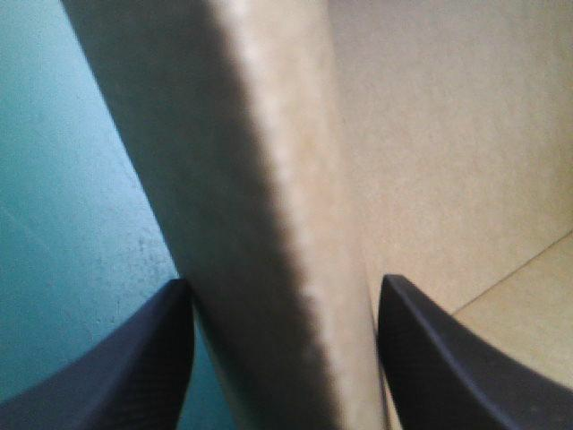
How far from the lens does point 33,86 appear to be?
1.140ft

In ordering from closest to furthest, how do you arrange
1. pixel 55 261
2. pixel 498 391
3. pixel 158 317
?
pixel 498 391
pixel 158 317
pixel 55 261

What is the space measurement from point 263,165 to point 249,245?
18 millimetres

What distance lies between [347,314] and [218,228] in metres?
0.03

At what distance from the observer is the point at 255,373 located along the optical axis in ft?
0.35

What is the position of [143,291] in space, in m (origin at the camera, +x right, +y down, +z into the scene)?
(-0.103, 0.073, 0.329)

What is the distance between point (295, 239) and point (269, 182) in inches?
0.49

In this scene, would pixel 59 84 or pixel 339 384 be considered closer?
pixel 339 384

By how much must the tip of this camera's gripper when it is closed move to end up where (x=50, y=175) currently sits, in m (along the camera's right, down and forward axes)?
(-0.177, -0.045, 0.216)

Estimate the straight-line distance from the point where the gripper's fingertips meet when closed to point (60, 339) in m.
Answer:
0.25

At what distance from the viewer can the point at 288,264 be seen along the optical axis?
0.09 m

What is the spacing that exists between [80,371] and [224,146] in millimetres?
45

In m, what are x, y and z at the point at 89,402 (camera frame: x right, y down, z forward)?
(-0.028, 0.030, 0.065)

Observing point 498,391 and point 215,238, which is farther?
point 215,238

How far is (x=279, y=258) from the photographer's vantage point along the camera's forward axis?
0.09m

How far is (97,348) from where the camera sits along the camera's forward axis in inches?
3.25

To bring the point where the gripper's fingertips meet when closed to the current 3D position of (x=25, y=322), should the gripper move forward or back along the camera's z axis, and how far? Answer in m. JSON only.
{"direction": "forward", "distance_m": 0.188}

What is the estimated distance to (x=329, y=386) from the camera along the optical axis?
0.318 feet

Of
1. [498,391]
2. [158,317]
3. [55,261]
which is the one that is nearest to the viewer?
[498,391]

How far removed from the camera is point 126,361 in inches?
3.05

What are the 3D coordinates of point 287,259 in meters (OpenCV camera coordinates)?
(0.001, 0.013, 0.086)

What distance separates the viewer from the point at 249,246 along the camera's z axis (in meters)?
0.09

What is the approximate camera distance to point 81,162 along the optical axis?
0.34m

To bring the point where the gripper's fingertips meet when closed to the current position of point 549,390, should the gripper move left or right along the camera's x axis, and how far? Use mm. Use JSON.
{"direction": "right", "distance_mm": 38}

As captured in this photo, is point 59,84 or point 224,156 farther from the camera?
point 59,84

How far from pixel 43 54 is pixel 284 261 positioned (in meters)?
0.35
